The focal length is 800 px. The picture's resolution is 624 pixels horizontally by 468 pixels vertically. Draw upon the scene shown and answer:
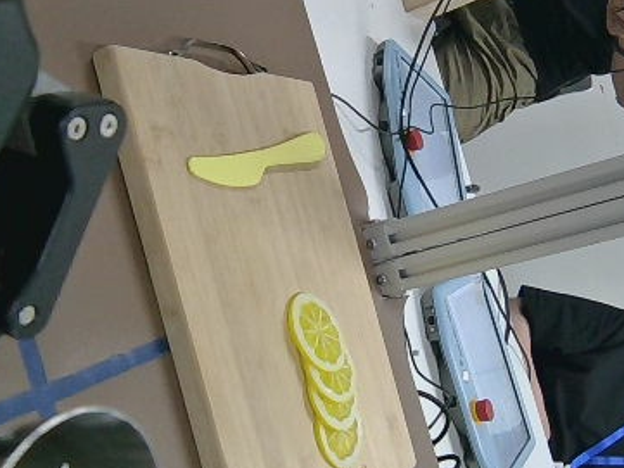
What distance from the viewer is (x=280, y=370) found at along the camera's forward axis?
1.691 feet

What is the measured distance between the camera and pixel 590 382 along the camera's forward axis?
58.41 inches

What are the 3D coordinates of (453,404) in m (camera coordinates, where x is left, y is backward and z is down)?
(-0.185, -1.027, 0.223)

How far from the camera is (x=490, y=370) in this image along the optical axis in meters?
1.13

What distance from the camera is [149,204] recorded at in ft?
1.50

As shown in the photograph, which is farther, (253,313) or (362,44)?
(362,44)

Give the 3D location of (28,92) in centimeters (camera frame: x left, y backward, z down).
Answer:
(5.7, -16.8, -2.9)

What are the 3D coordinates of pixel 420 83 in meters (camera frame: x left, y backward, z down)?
(-0.163, -1.190, -0.224)

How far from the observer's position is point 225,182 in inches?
20.28

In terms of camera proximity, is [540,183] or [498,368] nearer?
[540,183]

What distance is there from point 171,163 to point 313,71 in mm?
270

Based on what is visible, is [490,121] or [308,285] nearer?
[308,285]

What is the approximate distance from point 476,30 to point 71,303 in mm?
1320

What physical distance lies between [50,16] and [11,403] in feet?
0.70

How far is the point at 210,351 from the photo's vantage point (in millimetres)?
462

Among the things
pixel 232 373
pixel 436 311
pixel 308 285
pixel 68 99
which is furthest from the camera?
pixel 436 311

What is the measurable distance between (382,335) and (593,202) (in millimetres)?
205

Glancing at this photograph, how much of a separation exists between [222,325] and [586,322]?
1.21m

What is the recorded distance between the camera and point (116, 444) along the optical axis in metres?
0.17

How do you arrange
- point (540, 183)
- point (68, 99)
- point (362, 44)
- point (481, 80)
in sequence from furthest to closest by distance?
point (481, 80), point (362, 44), point (540, 183), point (68, 99)

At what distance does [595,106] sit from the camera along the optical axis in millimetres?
2433

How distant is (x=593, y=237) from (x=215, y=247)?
30.5 centimetres

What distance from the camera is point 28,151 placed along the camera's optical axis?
186 mm
